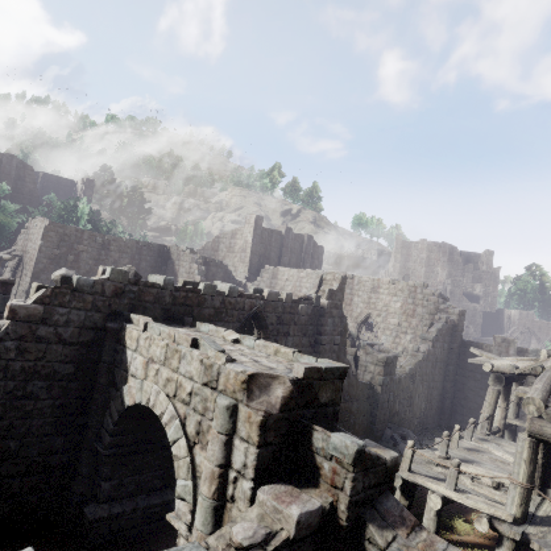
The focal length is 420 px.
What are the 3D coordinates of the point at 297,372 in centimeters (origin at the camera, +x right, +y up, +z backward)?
(32, -160, -727)

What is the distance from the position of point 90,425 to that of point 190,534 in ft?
13.7

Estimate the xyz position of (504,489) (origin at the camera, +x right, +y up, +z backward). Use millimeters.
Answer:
(5824, -5481, -11962)

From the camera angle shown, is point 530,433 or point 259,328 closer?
point 530,433

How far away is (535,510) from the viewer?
10937 mm

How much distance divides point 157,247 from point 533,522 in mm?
29286

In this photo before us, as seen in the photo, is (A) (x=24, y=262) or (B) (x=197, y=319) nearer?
(B) (x=197, y=319)

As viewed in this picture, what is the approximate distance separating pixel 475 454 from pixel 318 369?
9742 millimetres

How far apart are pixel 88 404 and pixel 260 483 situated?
18.3 feet

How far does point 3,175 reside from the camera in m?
42.9

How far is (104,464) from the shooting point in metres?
9.69

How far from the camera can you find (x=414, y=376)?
25345mm

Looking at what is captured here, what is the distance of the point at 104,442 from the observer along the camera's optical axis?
31.7 feet

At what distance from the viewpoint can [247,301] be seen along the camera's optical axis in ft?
46.2

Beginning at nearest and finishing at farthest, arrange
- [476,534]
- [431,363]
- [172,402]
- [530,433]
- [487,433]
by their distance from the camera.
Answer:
[172,402], [530,433], [476,534], [487,433], [431,363]

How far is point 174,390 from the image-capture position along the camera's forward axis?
824cm

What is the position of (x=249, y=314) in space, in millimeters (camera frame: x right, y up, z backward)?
(-931, -1264, -14197)

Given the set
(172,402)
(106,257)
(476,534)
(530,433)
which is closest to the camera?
(172,402)

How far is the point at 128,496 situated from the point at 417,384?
1933cm

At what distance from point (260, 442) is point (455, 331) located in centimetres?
2519

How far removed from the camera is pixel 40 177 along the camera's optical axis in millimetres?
53135

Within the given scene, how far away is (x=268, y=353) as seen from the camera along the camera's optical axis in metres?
9.15

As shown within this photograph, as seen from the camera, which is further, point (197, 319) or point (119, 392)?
point (197, 319)
